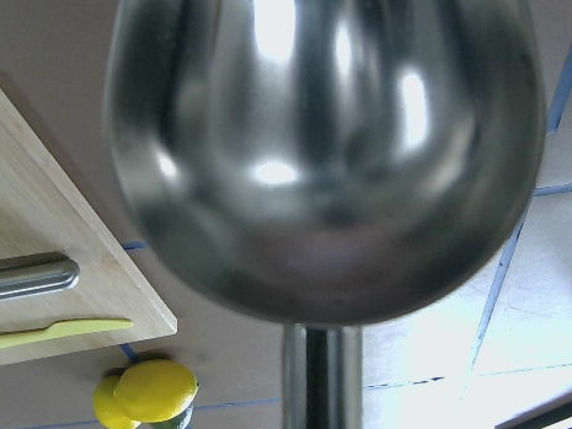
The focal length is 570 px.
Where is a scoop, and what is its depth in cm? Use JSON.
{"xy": [325, 98], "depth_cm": 8.9}
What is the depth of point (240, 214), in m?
0.094
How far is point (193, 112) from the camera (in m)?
0.094
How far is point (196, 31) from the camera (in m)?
0.095
